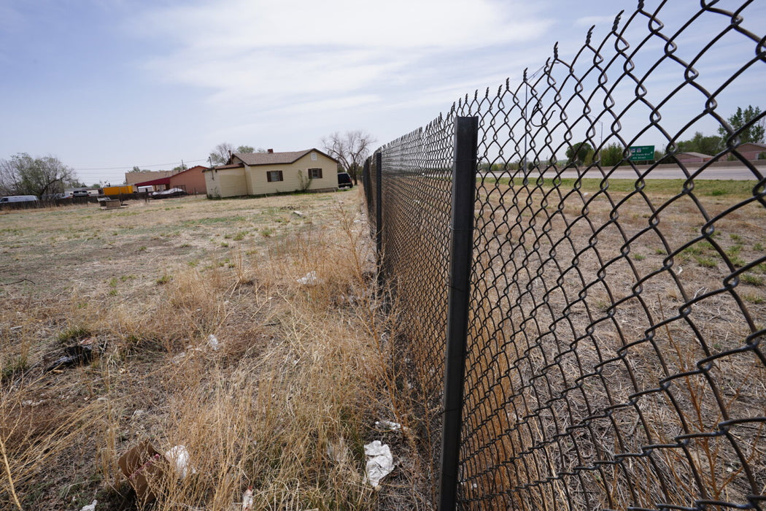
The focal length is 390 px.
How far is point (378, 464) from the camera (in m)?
2.383
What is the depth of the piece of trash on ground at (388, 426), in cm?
270.7
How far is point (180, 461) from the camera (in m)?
2.186
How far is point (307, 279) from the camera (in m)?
5.230
